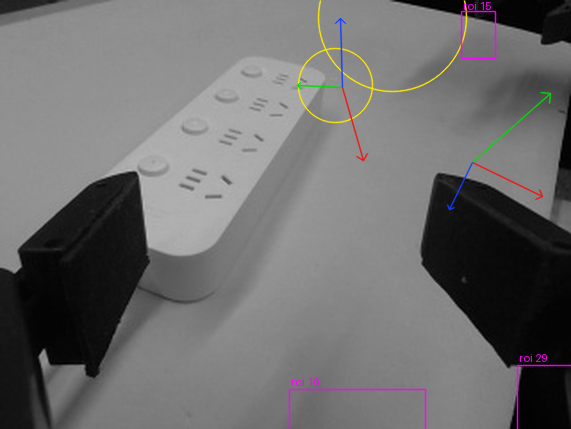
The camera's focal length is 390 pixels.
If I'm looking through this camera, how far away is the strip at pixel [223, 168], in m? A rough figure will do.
Roughly 0.19 meters.

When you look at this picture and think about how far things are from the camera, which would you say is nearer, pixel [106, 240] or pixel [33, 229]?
Pixel [106, 240].

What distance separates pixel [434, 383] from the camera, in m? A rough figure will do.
Roughly 0.15 meters.

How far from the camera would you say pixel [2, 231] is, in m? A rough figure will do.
Roughly 0.19 meters.

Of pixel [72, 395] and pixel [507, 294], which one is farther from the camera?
Pixel [72, 395].

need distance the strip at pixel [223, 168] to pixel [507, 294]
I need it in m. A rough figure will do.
Roughly 0.14 meters.

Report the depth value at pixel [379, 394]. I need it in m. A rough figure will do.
Roughly 0.15 meters.

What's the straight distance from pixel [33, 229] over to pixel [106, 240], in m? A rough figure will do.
Roughly 0.14 meters.

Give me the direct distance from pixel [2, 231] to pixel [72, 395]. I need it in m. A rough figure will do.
Roughly 0.10 meters.

